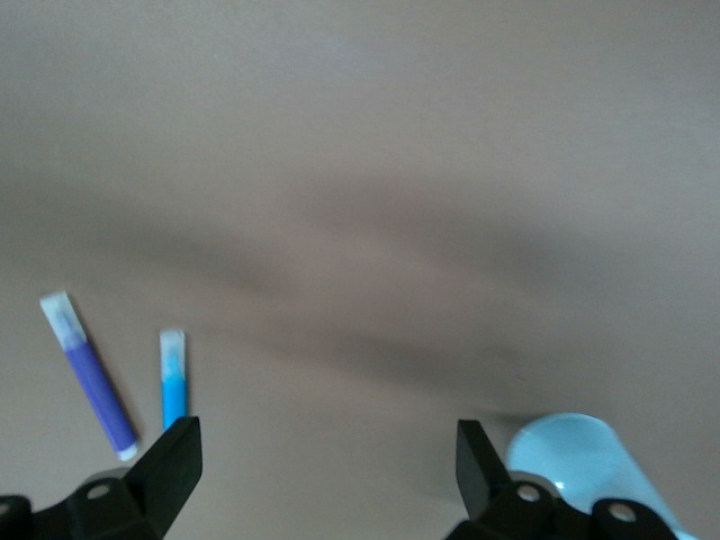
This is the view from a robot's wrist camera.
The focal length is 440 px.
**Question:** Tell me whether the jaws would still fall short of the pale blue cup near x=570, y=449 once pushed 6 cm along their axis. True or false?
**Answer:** true

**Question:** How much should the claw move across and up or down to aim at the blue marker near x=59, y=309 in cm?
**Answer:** 19.0 cm left and 2.0 cm up, then it's aligned.

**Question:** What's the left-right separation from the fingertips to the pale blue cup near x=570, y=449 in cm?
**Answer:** About 15.2 cm right.

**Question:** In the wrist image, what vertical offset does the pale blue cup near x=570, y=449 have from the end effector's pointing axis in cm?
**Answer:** Target offset 7.4 cm down.

